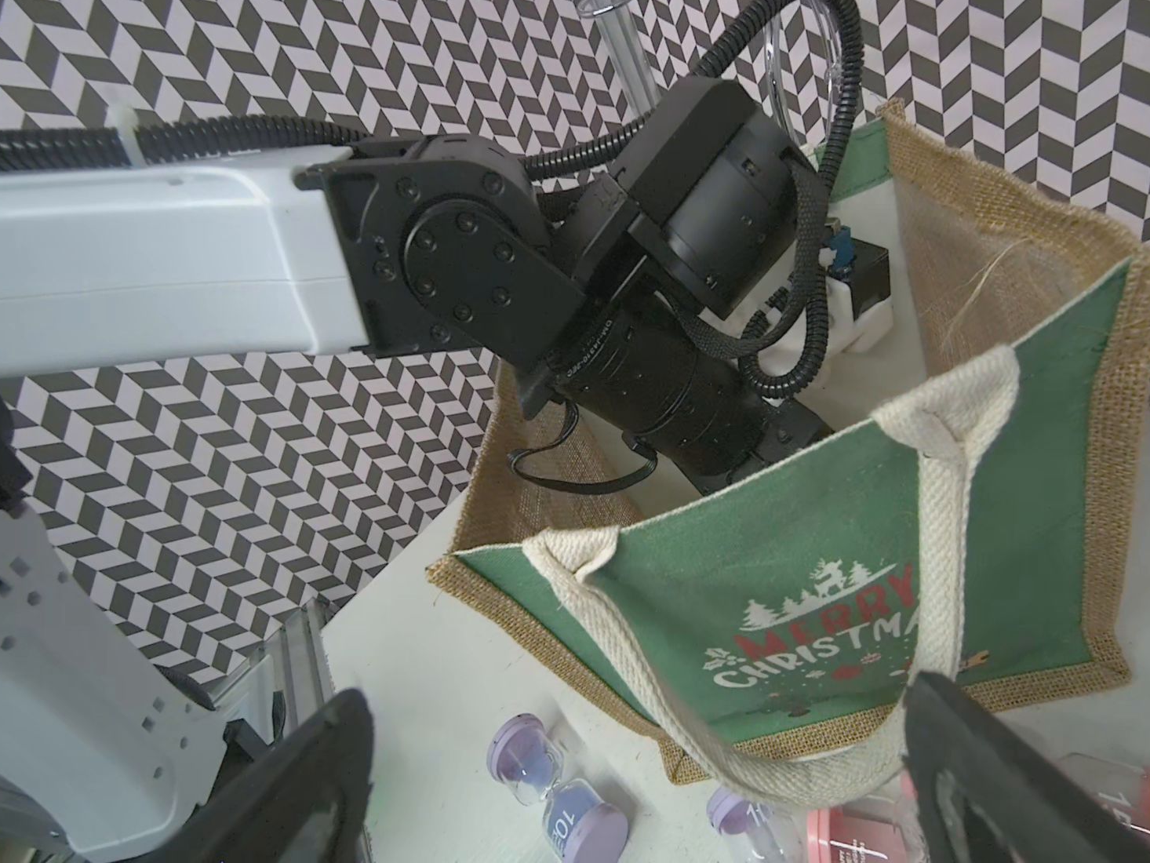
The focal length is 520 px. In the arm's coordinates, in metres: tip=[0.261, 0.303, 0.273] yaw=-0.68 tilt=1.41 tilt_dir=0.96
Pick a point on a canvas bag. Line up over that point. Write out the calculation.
Canvas bag: pixel (747, 619)
Where the gripper would land: below the image
Error right in the image: about 0.015 m
Error up in the image: about 0.075 m
Image right, in the arm's axes = (cos(yaw), sin(yaw)) = (cos(-0.68), sin(-0.68)) = (0.778, -0.629)
Image up, in the arm's axes = (-sin(yaw), cos(yaw)) = (0.629, 0.778)
Move = error right * image right + error up * image up = 0.015 * (0.778, -0.629) + 0.075 * (0.629, 0.778) = (0.059, 0.049) m
Goal = tip + move = (0.261, 0.303) + (0.059, 0.049) = (0.320, 0.352) m
Distance to move = sqrt(0.059^2 + 0.049^2) = 0.077 m
Already lined up (within 0.02 m)? 0.077 >= 0.02, so no
